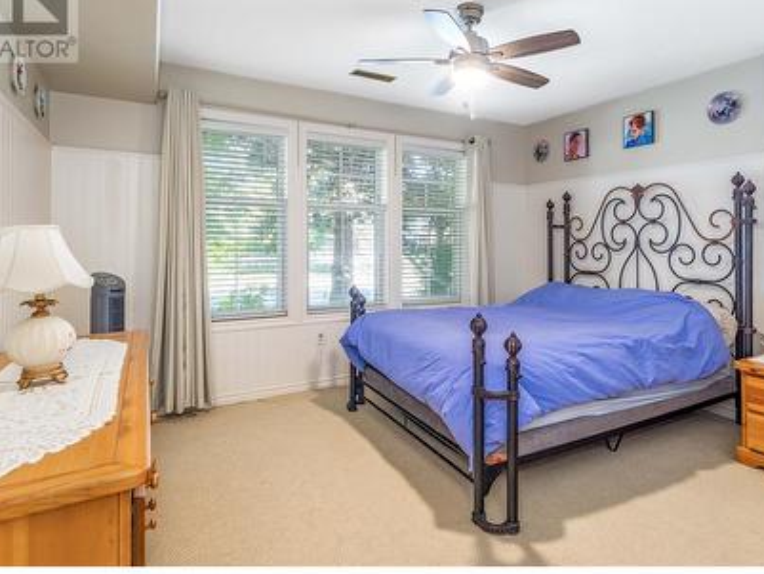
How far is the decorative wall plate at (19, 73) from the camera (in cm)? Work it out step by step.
Edges: (19, 56), (19, 94)
Real span ~ 20.0 cm
Span in pixels = 94 - 56 = 38 px
Focal length ~ 460 px
Distance = focal length * real span / span in pixels = 460 * 20.0 / 38 = 242.1 cm
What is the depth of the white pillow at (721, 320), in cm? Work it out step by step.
Edges: (702, 301), (731, 345)
Real span ~ 36.1 cm
Span in pixels = sqrt((731 - 702)**2 + (345 - 301)**2) = 53 px
Distance = focal length * real span / span in pixels = 460 * 36.1 / 53 = 313.3 cm
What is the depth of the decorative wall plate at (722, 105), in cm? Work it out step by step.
Edges: (706, 107), (742, 107)
Real span ~ 26.3 cm
Span in pixels = 742 - 706 = 36 px
Distance = focal length * real span / span in pixels = 460 * 26.3 / 36 = 336.1 cm
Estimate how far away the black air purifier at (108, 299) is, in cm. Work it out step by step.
Edges: (108, 272), (107, 334)
Real span ~ 38.7 cm
Span in pixels = sqrt((108 - 107)**2 + (334 - 272)**2) = 62 px
Distance = focal length * real span / span in pixels = 460 * 38.7 / 62 = 287.1 cm
